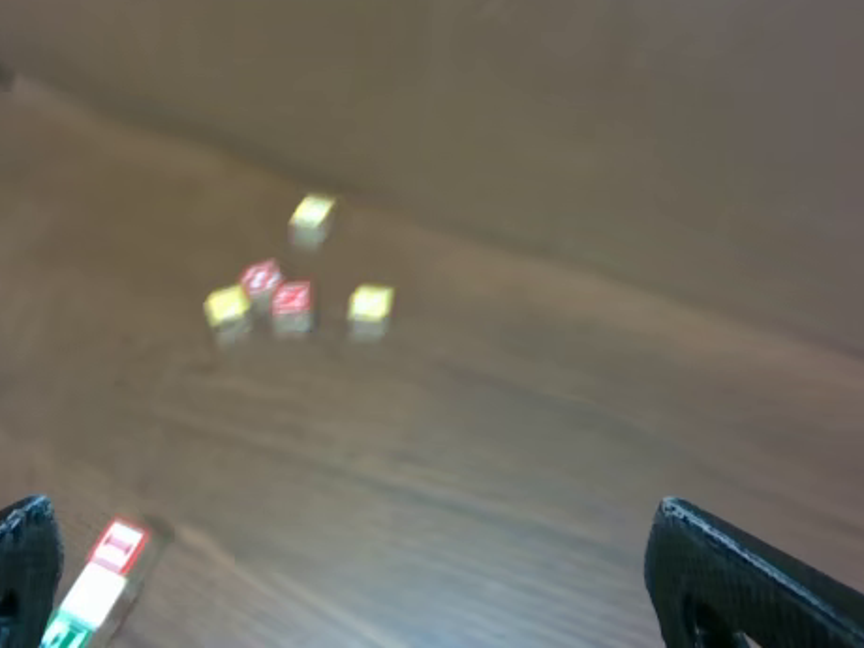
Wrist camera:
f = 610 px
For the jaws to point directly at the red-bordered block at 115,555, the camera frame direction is down.
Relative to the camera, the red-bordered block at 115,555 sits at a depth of 16 inches.
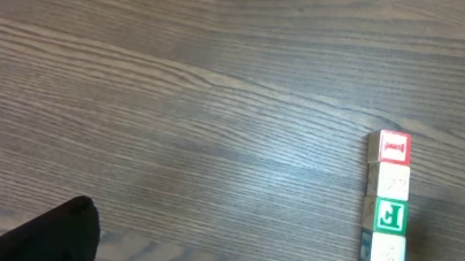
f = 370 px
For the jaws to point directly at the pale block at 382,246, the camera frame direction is down.
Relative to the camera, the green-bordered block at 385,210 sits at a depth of 13 inches.
